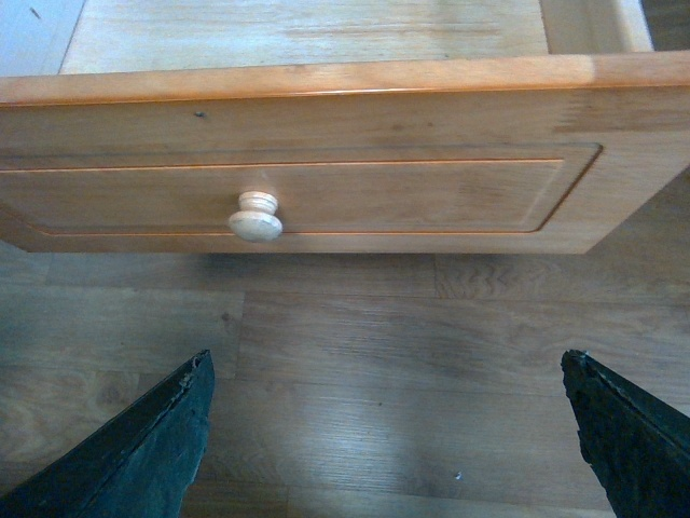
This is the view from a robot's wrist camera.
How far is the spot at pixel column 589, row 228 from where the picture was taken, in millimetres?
224
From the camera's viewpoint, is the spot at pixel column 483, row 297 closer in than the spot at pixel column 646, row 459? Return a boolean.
False
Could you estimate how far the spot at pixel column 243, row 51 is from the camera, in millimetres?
294
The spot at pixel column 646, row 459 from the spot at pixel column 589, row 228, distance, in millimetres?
178
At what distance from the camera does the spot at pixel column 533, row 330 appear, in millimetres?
506
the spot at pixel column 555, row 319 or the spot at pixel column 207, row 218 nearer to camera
spot at pixel column 207, row 218
